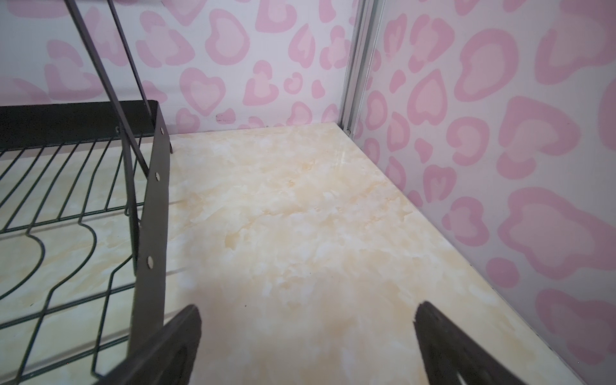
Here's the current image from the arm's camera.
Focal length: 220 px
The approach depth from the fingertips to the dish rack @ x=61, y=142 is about 22.5 cm.
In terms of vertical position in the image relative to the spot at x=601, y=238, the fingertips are further down.
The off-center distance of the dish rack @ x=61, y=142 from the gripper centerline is 32.2 cm left.
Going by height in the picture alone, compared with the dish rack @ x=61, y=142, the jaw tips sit lower.
